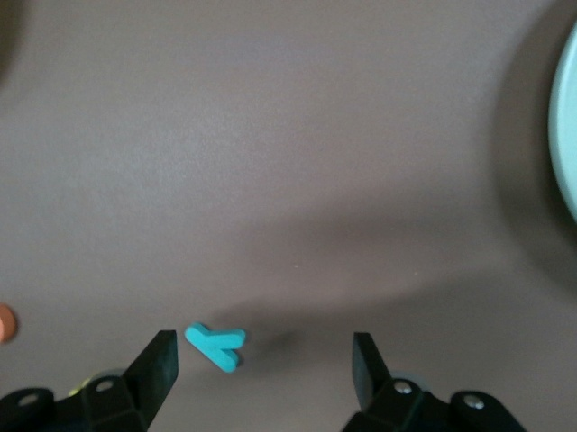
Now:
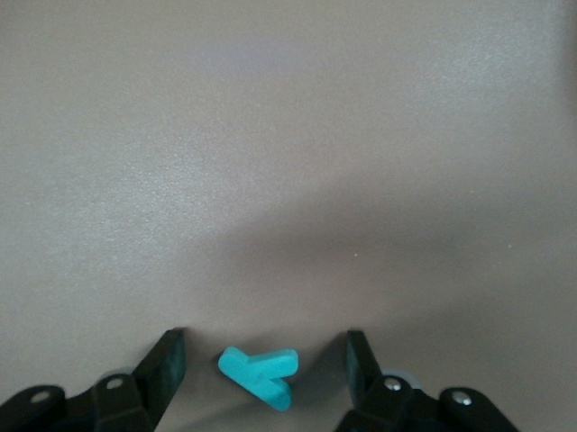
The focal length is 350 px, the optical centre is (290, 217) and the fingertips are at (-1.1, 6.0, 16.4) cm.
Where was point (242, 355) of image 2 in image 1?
[204, 330]
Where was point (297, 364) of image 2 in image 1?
[244, 339]
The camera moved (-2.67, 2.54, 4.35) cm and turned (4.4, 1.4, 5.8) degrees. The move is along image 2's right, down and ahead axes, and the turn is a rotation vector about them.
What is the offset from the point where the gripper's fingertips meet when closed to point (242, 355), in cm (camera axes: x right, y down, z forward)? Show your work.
In image 1: (204, 330)
Lens distortion: small
Without the rotation = (204, 330) rotated by (-4.4, -1.4, -5.8) degrees = (206, 370)
Disparity in x = 206 - 242 = -36 px
Pixels from centre = 206 - 290 = -84 px
Depth = (focal length * move right - pixels from centre * move ahead) / disparity = (350 * (-2.67) - (-84) * 4.35) / (-36) = (-934.5 - (-365.4)) / (-36) = -569.1 / (-36) = 15.8 cm
Right of the camera = (x - centre x) * depth / focal length = (242 - 290) * 15.8 / 350 = -2.2 cm
Down from the camera = (y - centre y) * depth / focal length = (355 - 217) * 15.8 / 350 = 6.2 cm
From the fingertips = (right, down, depth) - fingertips = (-2.2, 6.2, 15.8) - (-1.1, 6.0, 16.4) = (-1.1, 0.2, -0.6) cm
Is that point where the fingertips would close? yes
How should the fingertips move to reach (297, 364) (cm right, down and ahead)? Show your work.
In image 1: (244, 339)
Lens distortion: small
Without the rotation = (244, 339) rotated by (-4.4, -1.4, -5.8) degrees = (248, 375)
Disparity in x = 248 - 297 = -49 px
Pixels from centre = 248 - 290 = -42 px
Depth = (focal length * move right - pixels from centre * move ahead) / disparity = (350 * (-2.67) - (-42) * 4.35) / (-49) = (-934.5 - (-182.7)) / (-49) = -751.8 / (-49) = 15.3 cm
Right of the camera = (x - centre x) * depth / focal length = (297 - 290) * 15.3 / 350 = 0.3 cm
Down from the camera = (y - centre y) * depth / focal length = (364 - 217) * 15.3 / 350 = 6.4 cm
From the fingertips = (right, down, depth) - fingertips = (0.3, 6.4, 15.3) - (-1.1, 6.0, 16.4) = (1.4, 0.4, -1.1) cm
Is that point where the fingertips would close? yes
